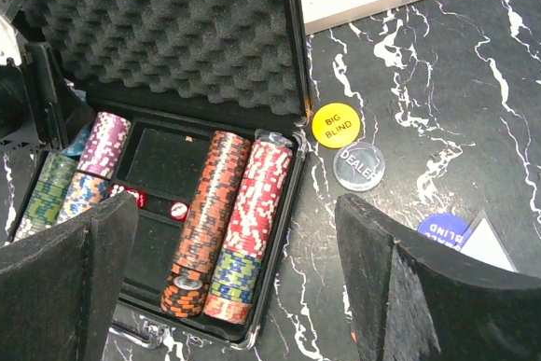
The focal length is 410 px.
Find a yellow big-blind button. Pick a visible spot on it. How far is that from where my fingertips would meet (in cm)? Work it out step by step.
Where the fingertips would meet: pixel (233, 202), depth ≈ 14.9 cm
Yellow big-blind button: pixel (337, 121), depth ≈ 41.9 cm
Forward = object depth - fingertip depth = 41.9 - 14.9 = 27.0 cm
Right of the fingertips ≈ 9.3 cm
Down from the fingertips ≈ -5.1 cm
Straight-line distance = √(forward² + right² + down²) = √(27.0² + 9.3² + (-5.1)²) = 29.0 cm
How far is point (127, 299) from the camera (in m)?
0.40
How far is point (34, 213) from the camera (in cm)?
42.9
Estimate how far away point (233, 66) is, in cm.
36.2
